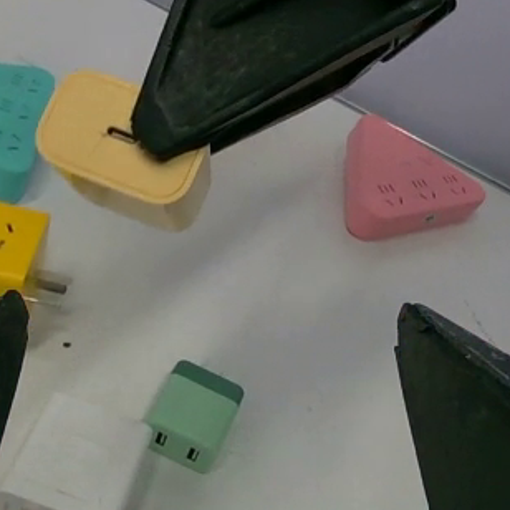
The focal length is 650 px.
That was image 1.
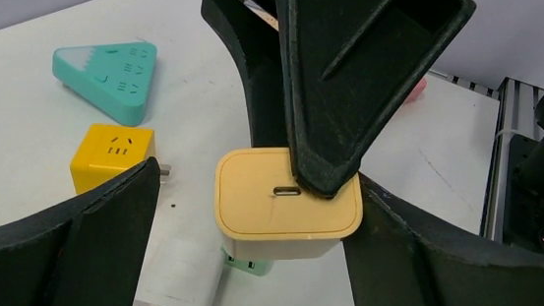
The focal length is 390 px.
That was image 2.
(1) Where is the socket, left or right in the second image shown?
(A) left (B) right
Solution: (A)
